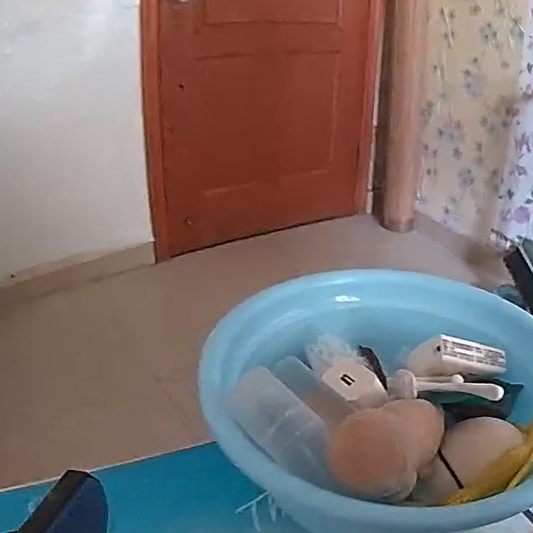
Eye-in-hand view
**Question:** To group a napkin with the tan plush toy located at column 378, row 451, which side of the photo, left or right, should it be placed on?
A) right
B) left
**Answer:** A) right

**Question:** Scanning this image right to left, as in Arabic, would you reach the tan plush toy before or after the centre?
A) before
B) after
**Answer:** A) before

